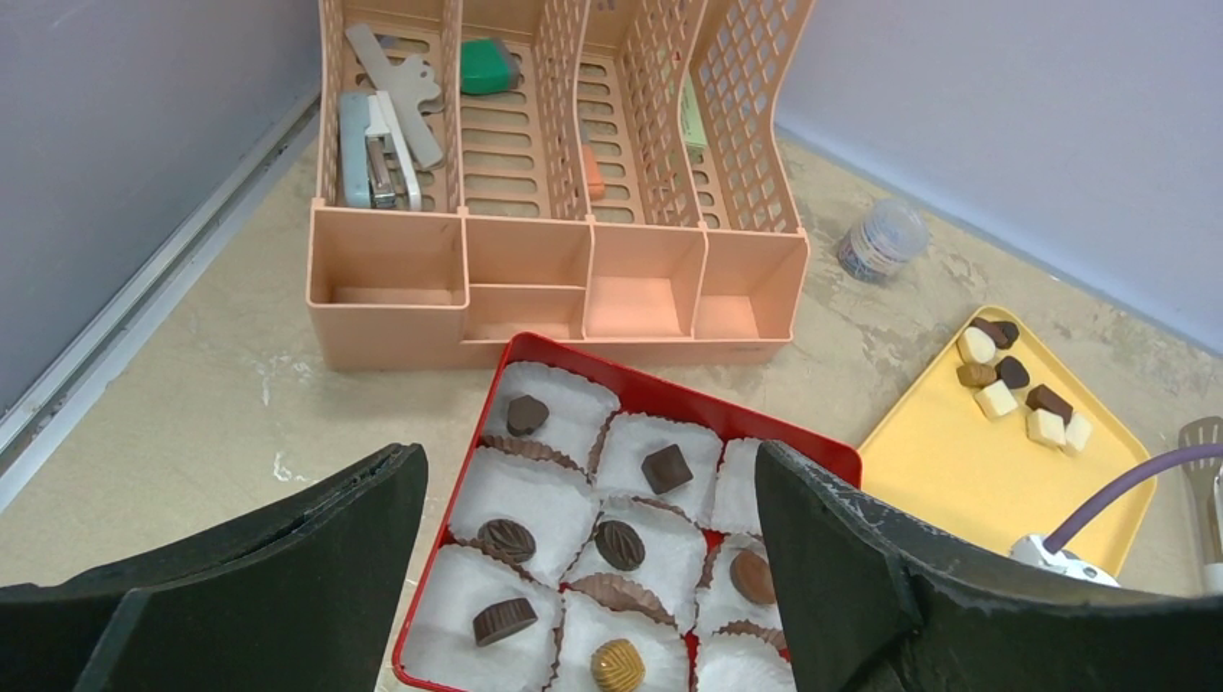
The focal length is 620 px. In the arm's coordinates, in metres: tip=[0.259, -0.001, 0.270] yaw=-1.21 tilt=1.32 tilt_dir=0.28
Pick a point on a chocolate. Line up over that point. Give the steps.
Chocolate: at (506, 616)
Where the gripper would land: (484, 584)
Gap right in the image: about 0.014 m
Gap up in the image: about -0.018 m
Image right, in the arm's axes = (cos(yaw), sin(yaw)) = (cos(-1.21), sin(-1.21)) = (0.353, -0.936)
Image up, in the arm's axes = (-sin(yaw), cos(yaw)) = (0.936, 0.353)
Move = gap right * image right + gap up * image up = 0.014 * (0.353, -0.936) + (-0.018) * (0.936, 0.353) = (-0.012, -0.019) m
Target = tip + move = (0.259, -0.001) + (-0.012, -0.019) = (0.247, -0.020) m
Distance to move = sqrt((-0.012)^2 + (-0.019)^2) = 0.022 m
Lined up before the move (within 0.02 m)? 0.022 >= 0.02, so no
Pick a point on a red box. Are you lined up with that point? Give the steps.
Red box: at (655, 397)
Where the gripper would land: (484, 584)
Gap right in the image: about 0.098 m
Gap up in the image: about 0.118 m
Image right, in the arm's axes = (cos(yaw), sin(yaw)) = (cos(-1.21), sin(-1.21)) = (0.353, -0.936)
Image up, in the arm's axes = (-sin(yaw), cos(yaw)) = (0.936, 0.353)
Move = gap right * image right + gap up * image up = 0.098 * (0.353, -0.936) + 0.118 * (0.936, 0.353) = (0.145, -0.050) m
Target = tip + move = (0.259, -0.001) + (0.145, -0.050) = (0.404, -0.051) m
Distance to move = sqrt(0.145^2 + (-0.050)^2) = 0.153 m
Lined up (within 0.02 m)? 0.153 >= 0.02, so no
